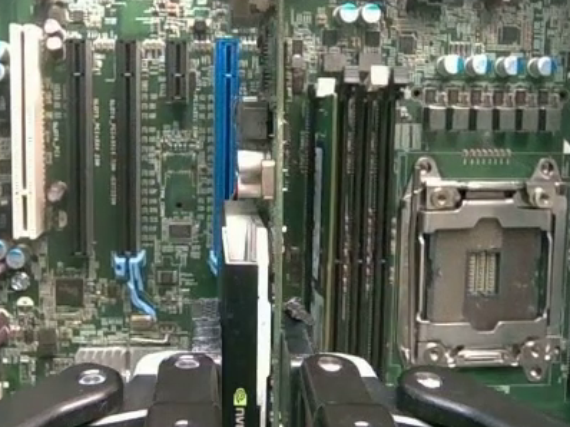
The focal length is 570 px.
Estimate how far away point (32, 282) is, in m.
0.242
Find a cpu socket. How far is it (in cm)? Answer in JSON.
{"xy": [481, 268], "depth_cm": 25.0}
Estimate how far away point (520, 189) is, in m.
0.248
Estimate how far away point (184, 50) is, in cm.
22.9
